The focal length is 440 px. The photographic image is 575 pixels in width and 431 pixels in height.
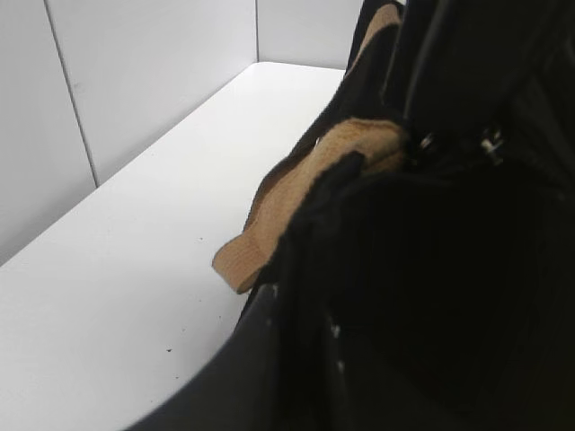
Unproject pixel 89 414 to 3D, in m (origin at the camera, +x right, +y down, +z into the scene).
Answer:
(-0.118, 0.127, 0.265)

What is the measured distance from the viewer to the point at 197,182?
48.1 cm

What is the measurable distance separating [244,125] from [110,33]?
0.202 m

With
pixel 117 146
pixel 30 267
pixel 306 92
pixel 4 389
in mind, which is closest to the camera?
pixel 4 389

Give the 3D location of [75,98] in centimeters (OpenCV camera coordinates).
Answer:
(-20.6, -10.0, 43.4)

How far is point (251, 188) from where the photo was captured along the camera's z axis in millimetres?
473

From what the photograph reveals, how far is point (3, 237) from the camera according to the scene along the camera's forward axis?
383 millimetres

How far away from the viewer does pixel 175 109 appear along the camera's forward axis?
1.982 ft

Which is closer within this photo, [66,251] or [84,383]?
[84,383]

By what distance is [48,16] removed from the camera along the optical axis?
0.389m

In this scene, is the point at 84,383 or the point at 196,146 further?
the point at 196,146

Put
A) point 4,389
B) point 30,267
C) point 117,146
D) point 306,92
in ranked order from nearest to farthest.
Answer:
1. point 4,389
2. point 30,267
3. point 117,146
4. point 306,92

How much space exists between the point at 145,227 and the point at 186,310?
0.381 ft

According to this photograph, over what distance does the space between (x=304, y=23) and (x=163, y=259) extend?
56.1 cm

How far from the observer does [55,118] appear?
41.5 centimetres

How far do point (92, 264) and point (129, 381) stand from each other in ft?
0.412

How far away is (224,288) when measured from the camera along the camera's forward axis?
0.350 m

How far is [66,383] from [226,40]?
0.568 meters

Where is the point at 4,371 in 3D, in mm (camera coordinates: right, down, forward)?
(-183, 111, 289)

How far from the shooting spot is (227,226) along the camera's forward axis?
0.416 meters

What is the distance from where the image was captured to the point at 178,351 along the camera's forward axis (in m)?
0.302

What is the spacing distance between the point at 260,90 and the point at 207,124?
0.146m
